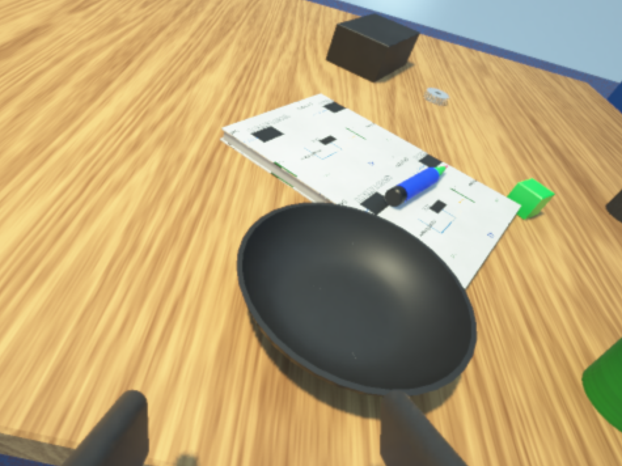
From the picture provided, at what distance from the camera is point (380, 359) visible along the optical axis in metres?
0.22

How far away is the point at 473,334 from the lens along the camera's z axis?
0.723 feet

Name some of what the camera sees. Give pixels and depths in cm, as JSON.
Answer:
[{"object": "marker", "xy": [413, 186], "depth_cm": 33.0}, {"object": "bowl", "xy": [355, 300], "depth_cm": 24.9}, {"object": "block", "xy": [530, 198], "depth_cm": 38.4}, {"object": "gear", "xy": [436, 96], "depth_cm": 54.7}, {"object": "book", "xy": [362, 173], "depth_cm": 35.0}, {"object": "box", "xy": [371, 46], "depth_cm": 53.1}]

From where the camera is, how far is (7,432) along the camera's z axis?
143 millimetres

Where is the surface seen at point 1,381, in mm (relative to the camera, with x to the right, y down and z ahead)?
(-129, 62, 154)

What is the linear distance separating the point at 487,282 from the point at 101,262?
0.840ft

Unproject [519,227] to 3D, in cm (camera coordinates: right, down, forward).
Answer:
(17.4, -0.2, 38.1)

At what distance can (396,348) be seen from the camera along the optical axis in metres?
0.23

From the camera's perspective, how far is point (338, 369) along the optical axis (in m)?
0.20

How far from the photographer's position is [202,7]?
0.59 metres

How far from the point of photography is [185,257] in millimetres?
238

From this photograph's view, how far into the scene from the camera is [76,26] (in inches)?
17.01
